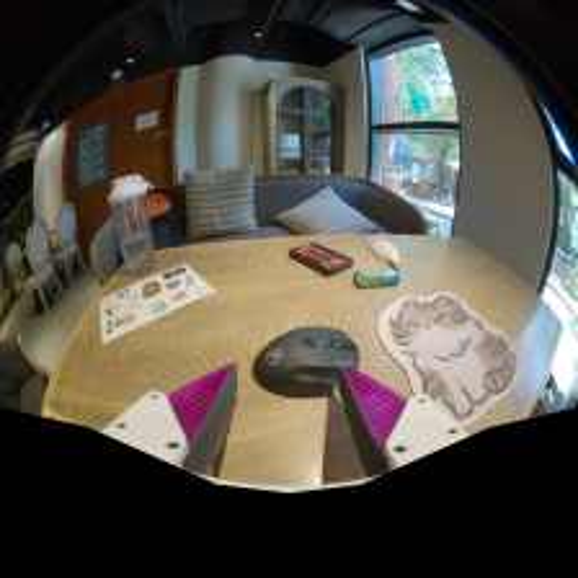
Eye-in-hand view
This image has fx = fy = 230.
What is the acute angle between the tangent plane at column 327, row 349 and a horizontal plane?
14°

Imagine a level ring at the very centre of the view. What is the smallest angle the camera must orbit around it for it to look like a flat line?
32°

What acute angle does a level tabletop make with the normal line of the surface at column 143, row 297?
89°

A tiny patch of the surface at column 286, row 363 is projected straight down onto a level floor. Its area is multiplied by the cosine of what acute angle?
32°

